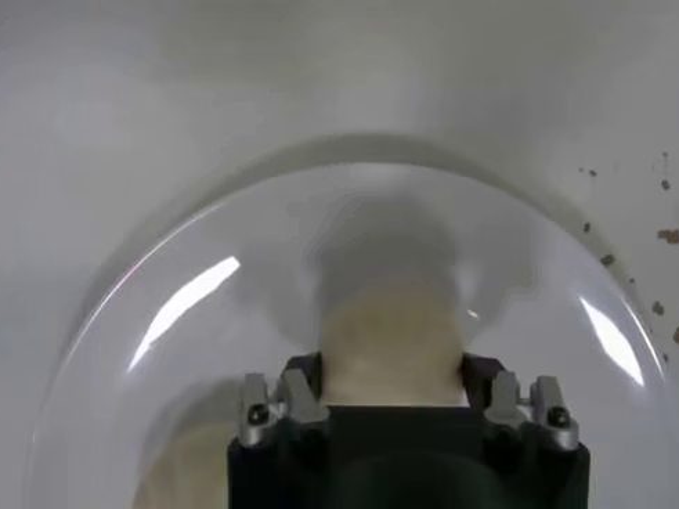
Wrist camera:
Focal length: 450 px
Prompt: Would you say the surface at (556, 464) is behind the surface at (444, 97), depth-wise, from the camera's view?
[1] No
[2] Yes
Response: [1]

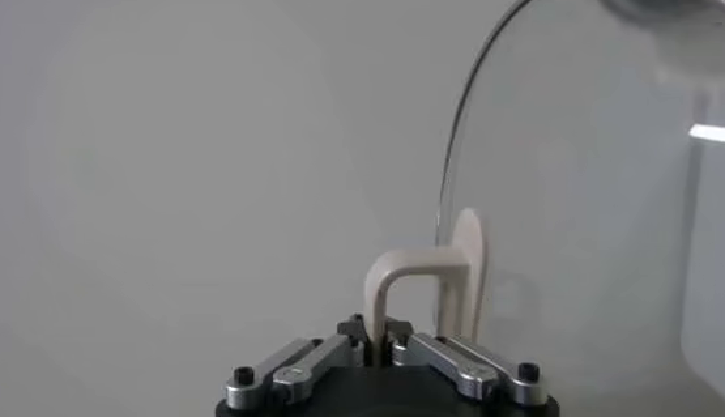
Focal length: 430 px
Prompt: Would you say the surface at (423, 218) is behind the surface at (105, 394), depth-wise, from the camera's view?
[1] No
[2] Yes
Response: [1]

